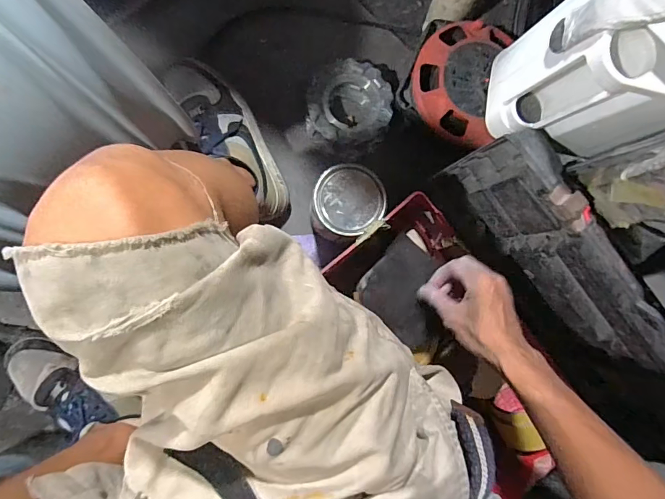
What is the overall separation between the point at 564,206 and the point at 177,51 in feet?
2.01

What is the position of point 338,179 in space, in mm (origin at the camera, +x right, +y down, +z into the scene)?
(8, -95, 566)

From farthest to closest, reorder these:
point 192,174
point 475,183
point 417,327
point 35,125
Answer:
point 417,327
point 475,183
point 35,125
point 192,174

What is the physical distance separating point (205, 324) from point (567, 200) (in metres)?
0.32

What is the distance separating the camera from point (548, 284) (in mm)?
494

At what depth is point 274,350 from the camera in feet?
0.76

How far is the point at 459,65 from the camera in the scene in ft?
2.08

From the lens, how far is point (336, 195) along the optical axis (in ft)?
1.85

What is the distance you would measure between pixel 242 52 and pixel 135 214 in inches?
21.45

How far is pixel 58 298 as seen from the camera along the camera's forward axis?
7.64 inches

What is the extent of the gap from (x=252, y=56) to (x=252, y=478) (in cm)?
59.6

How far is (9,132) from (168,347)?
0.864 ft

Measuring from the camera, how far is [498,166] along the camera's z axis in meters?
0.43

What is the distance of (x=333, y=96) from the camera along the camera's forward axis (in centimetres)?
68.7

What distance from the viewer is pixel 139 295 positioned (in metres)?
0.20

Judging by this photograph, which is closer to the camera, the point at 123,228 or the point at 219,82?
the point at 123,228

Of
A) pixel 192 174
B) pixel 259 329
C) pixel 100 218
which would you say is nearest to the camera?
pixel 100 218

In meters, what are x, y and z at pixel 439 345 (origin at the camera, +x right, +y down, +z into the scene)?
(0.161, 0.144, 0.624)

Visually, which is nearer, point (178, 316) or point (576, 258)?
point (178, 316)

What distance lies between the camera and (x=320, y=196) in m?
0.57

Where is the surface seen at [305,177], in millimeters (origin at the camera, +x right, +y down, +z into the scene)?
(-45, -119, 691)

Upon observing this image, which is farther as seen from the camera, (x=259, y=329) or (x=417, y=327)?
(x=417, y=327)
